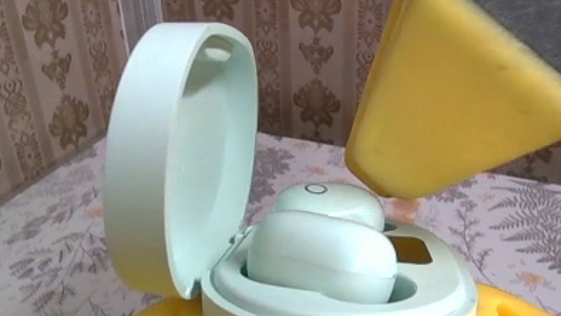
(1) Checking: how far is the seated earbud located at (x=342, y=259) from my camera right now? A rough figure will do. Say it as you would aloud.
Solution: Three inches
